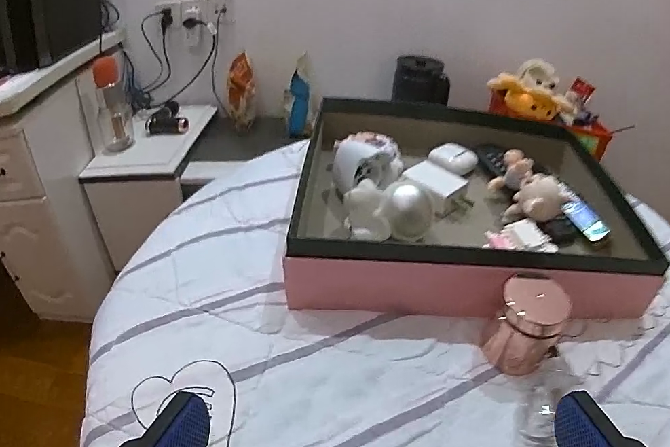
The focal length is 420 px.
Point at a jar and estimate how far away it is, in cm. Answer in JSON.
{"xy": [533, 319], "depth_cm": 22.7}
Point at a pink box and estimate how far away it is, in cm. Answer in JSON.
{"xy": [439, 276], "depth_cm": 26.0}
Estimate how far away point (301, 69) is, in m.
1.00
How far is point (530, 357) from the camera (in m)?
0.24
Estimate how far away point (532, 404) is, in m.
0.24
